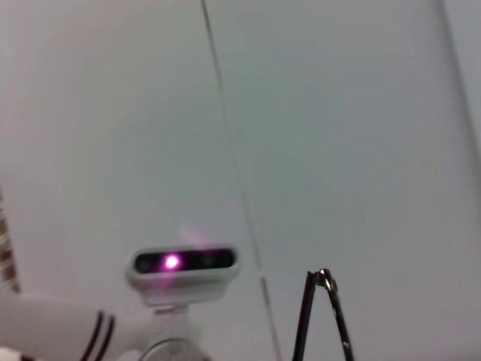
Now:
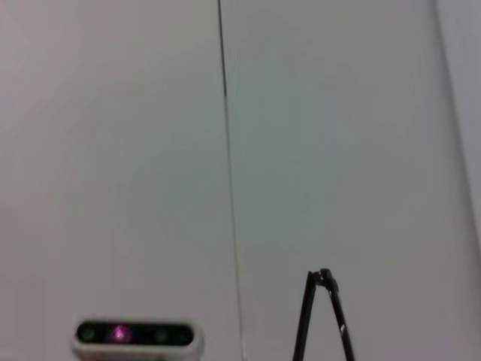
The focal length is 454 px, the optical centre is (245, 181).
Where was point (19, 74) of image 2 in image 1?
out of view
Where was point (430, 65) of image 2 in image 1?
out of view
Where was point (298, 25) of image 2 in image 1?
out of view
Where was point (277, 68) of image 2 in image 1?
out of view
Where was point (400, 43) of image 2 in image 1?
out of view
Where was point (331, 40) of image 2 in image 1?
out of view
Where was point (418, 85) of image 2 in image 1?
out of view
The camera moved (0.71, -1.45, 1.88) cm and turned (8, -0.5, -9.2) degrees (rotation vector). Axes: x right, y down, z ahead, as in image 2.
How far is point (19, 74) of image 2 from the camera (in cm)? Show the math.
Match in image 1: out of view, so can't triangulate
Estimated depth ≈ 71.0 cm
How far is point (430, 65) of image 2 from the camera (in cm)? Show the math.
Match in image 1: out of view, so can't triangulate
Estimated depth ≈ 71.5 cm
